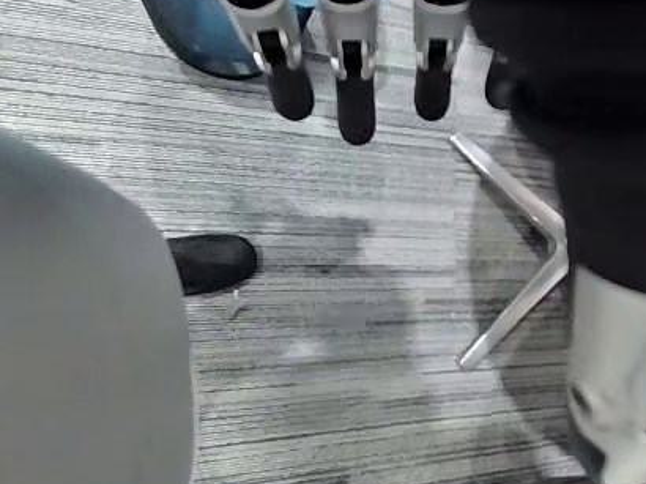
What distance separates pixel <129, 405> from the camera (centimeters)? Its depth is about 14.6 centimeters.
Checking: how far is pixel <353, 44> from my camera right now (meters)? Depth: 0.146 meters.
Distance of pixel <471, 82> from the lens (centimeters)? It's 65.8 centimeters away.
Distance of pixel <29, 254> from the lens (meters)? Its depth is about 0.130 meters.
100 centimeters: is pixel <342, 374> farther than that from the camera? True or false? false
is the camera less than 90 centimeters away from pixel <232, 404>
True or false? true
